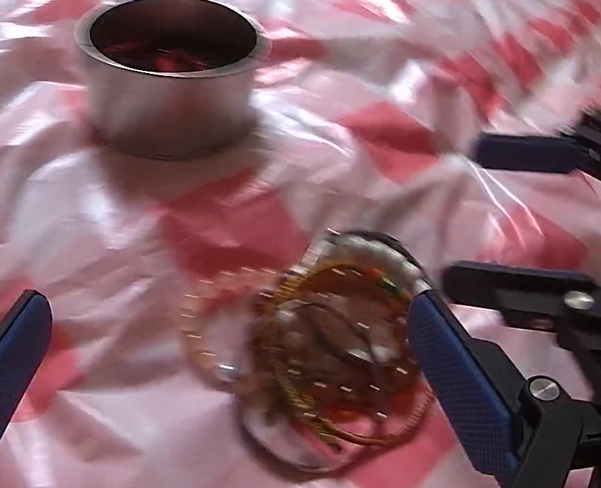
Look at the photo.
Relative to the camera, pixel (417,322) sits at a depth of 115 mm.
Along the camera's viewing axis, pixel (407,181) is 226 mm out.
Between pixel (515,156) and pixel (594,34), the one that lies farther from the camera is pixel (594,34).
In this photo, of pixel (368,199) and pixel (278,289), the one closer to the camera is pixel (278,289).
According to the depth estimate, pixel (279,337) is 169 mm from the camera.
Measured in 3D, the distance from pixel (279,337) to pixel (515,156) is 133 mm.
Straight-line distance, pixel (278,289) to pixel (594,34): 598 mm.
